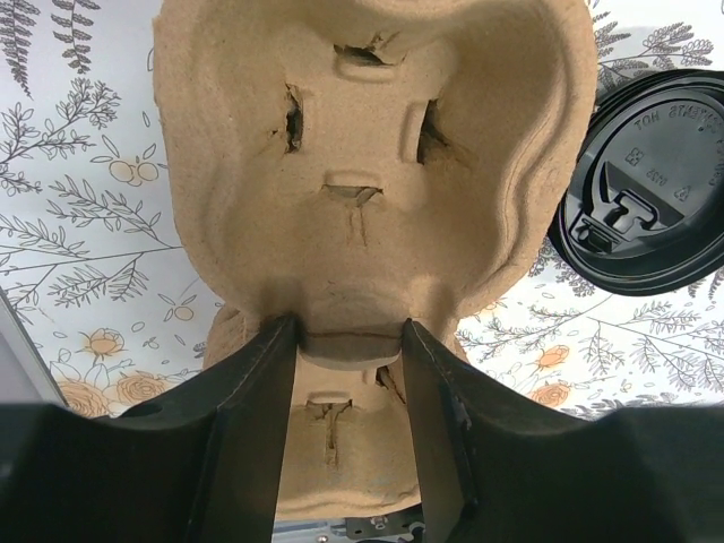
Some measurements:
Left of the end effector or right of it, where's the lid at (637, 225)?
right

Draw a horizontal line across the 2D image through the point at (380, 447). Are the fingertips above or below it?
above

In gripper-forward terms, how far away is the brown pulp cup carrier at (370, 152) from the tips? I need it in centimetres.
5.4

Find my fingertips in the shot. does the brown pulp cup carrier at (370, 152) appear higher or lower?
higher

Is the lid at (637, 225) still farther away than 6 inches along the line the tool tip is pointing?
no

